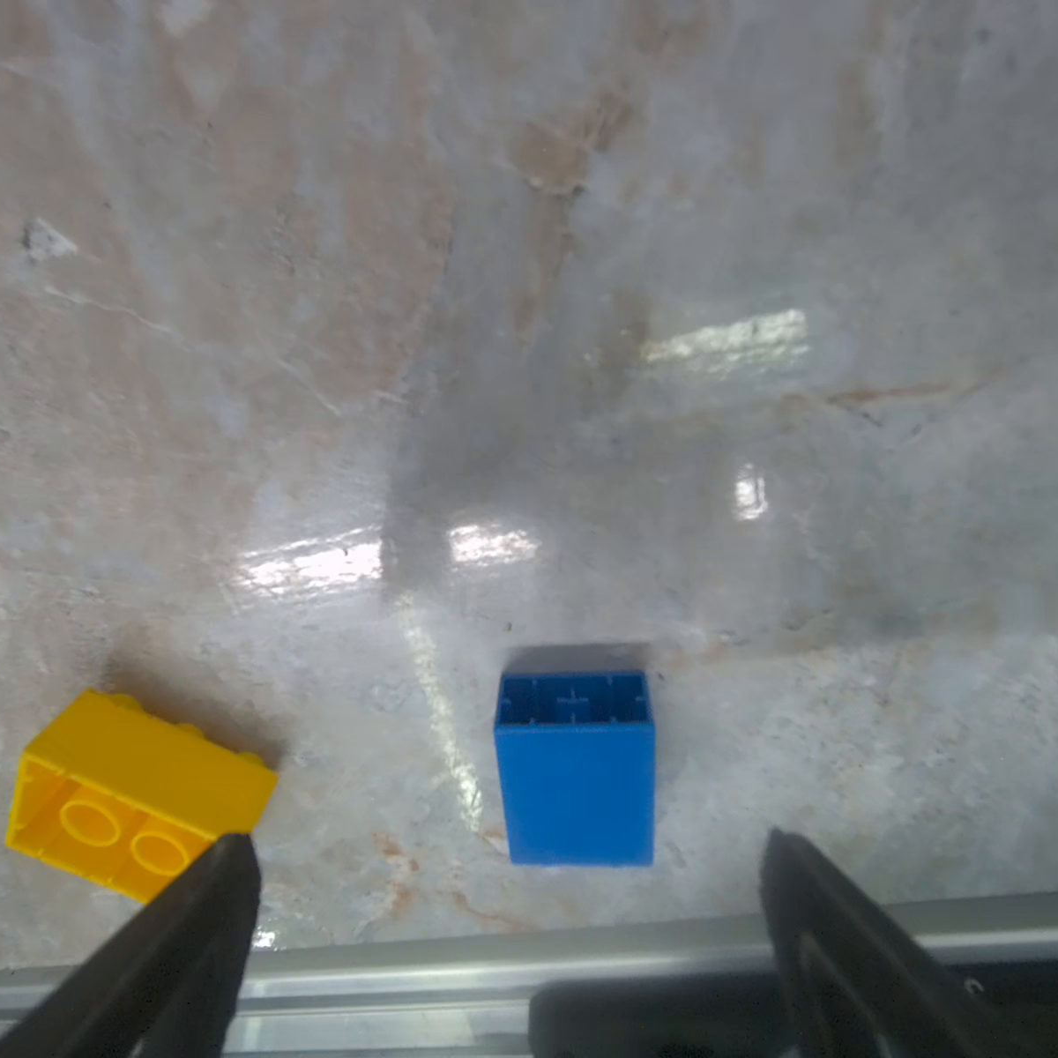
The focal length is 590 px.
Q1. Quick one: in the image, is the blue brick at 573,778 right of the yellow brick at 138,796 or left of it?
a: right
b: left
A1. a

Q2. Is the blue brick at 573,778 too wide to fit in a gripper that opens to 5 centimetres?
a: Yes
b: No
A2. b

